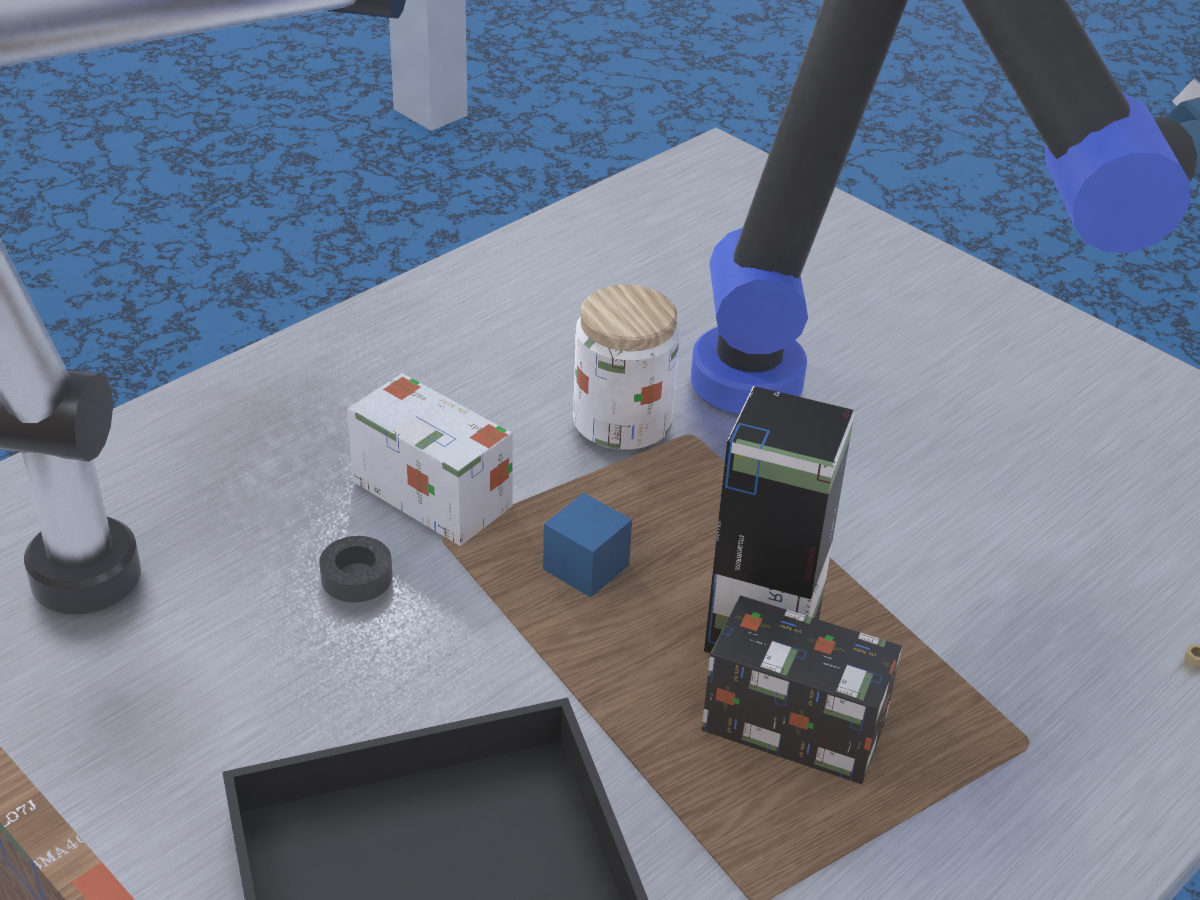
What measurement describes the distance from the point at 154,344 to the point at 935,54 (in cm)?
213.1

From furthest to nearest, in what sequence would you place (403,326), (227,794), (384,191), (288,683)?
(384,191)
(403,326)
(288,683)
(227,794)

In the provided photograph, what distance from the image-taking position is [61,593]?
123.8 centimetres

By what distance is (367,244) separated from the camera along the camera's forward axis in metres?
3.324

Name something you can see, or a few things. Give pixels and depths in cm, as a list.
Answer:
- jar [625,367]: 136.6 cm
- box [778,505]: 113.3 cm

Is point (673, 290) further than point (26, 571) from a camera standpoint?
Yes

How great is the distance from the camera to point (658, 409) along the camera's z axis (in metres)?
1.408

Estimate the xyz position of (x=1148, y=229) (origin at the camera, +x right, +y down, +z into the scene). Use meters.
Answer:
(0.379, -0.152, 1.128)

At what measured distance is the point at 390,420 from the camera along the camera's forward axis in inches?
52.07

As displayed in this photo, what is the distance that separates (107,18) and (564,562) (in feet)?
1.738

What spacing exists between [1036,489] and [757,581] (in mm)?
355

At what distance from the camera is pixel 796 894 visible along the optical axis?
1.083 metres

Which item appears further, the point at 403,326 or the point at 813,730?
the point at 403,326

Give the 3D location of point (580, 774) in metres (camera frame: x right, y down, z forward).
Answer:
(-0.013, 0.224, 1.127)

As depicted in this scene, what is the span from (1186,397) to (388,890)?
88.9cm

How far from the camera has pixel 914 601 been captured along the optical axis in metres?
1.301

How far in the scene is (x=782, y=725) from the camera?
114.9 cm

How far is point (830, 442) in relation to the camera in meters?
1.116
